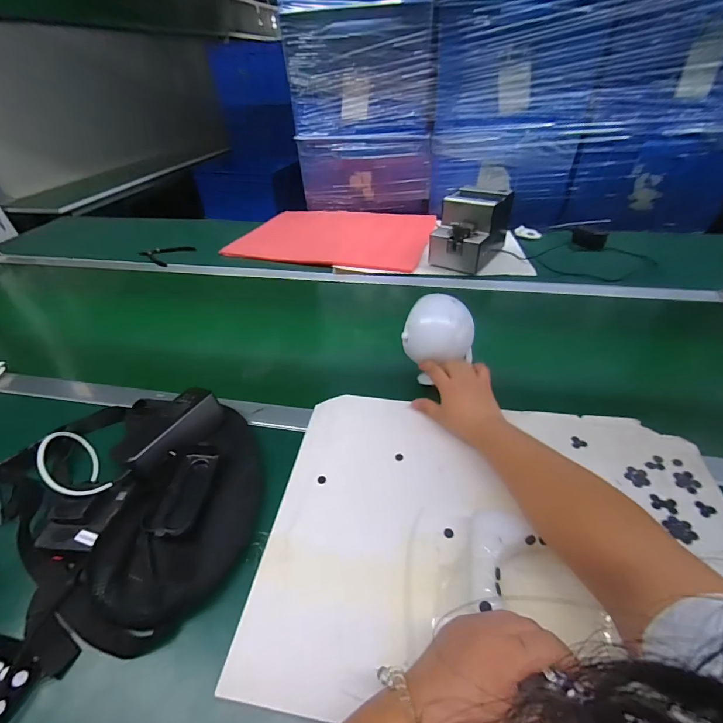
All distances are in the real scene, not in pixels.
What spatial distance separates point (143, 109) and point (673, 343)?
9.353 feet

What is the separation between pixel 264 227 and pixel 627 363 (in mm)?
1319

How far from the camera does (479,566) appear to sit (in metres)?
0.331

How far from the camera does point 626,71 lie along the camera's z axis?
2.995ft

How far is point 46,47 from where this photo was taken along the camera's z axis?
1.681 m

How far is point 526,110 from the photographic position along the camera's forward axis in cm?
99.7

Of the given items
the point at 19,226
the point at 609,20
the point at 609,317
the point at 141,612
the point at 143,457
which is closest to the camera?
the point at 141,612

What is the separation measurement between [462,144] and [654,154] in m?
0.528

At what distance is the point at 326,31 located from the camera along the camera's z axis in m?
0.946

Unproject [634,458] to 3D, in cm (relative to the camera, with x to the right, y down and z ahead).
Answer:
(34.0, 12.0, 44.8)

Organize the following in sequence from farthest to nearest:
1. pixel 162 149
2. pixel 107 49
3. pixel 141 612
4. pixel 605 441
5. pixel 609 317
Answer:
pixel 162 149
pixel 107 49
pixel 609 317
pixel 605 441
pixel 141 612

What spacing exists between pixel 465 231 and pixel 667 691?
79.2 cm

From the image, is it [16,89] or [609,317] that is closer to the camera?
[609,317]

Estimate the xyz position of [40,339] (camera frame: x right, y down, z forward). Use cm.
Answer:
(-108.4, -7.4, 121.5)

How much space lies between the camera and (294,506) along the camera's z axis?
0.421 m

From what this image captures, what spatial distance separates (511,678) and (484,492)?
0.615 feet

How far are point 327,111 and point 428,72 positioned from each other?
29.7 cm

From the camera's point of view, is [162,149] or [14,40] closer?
[14,40]

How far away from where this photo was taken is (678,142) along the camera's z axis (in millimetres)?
994

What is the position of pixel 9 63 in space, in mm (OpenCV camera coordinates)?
(-1523, -1288, 1557)

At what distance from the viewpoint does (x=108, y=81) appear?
1956mm

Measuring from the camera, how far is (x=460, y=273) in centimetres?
86.6

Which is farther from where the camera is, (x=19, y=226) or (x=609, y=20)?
(x=19, y=226)
